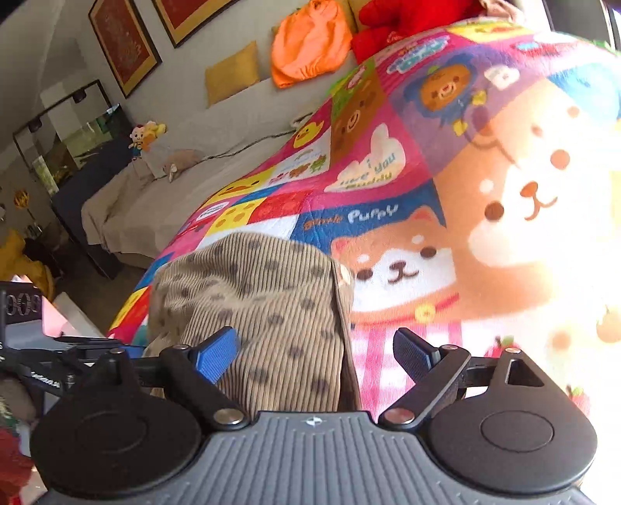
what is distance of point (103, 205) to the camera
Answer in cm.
I'd say 167.0 cm.
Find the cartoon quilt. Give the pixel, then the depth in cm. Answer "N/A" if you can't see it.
(446, 175), 29.8 cm
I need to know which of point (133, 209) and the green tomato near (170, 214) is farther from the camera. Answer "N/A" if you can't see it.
N/A
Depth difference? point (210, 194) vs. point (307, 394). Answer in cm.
Point (210, 194) sits 78.0 cm further back.
